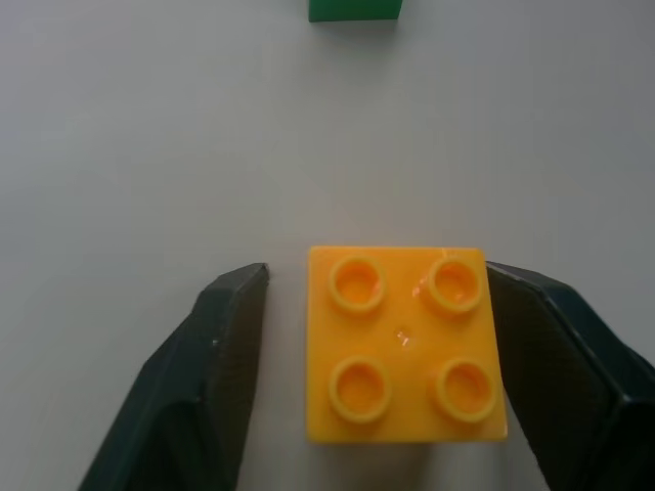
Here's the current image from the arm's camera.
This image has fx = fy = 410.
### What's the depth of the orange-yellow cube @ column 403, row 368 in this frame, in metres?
Roughly 0.07 metres.

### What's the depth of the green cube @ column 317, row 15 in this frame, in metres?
Roughly 0.13 metres.

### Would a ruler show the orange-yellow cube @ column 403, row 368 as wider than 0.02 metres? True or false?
True.

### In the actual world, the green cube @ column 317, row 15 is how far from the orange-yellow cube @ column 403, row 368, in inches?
Roughly 5 inches.

